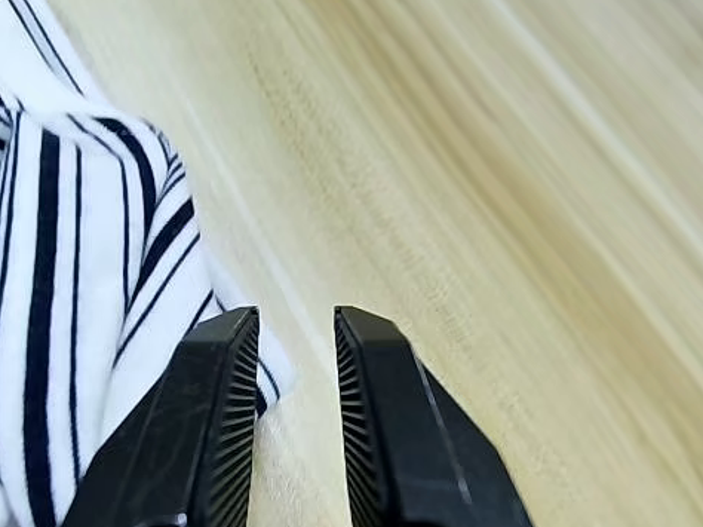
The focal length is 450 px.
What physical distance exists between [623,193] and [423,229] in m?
0.13

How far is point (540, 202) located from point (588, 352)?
0.236 feet

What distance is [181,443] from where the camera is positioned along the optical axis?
5.6 cm

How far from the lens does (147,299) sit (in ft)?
0.38

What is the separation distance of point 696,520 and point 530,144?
0.17m

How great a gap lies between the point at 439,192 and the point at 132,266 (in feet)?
0.42

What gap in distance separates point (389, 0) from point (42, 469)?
0.26 meters

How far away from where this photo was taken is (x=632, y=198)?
9.89 inches

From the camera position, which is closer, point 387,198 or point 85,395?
point 85,395

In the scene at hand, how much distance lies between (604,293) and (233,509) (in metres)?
0.19

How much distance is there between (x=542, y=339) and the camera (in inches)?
7.10

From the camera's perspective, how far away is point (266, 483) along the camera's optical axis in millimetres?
112

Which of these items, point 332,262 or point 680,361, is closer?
point 332,262

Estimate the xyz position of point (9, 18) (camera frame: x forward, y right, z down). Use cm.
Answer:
(15.2, -12.0, -8.7)

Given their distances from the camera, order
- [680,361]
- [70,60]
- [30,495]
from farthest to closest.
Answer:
1. [680,361]
2. [70,60]
3. [30,495]

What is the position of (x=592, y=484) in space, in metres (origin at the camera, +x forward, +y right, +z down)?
(0.157, 0.081, 0.075)

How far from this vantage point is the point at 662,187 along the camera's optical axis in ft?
0.88

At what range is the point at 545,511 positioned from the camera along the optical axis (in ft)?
0.48

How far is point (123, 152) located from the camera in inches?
5.19

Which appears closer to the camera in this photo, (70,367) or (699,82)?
(70,367)

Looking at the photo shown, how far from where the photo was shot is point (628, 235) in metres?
0.23

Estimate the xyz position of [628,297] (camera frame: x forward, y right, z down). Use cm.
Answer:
(21.1, 12.0, 1.5)

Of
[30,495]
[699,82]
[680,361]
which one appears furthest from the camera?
[699,82]
